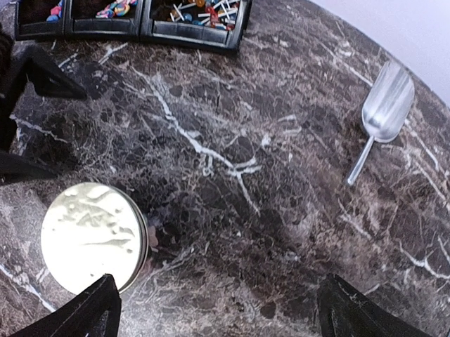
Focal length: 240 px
Q: How far ahead of your fingertips is the round tan metal lid @ (94, 232), counting only the way the gripper faces in millimeters?
A: 50
Q: For a straight-on approach to the metal scoop @ (388, 103), what lateral and vertical repositioning does the gripper need first in millimeters?
A: right: 203 and up: 58
Q: How far forward, along the gripper's axis, is the metal scoop @ (388, 103) from the tips of the jaws in millimeters?
A: 182
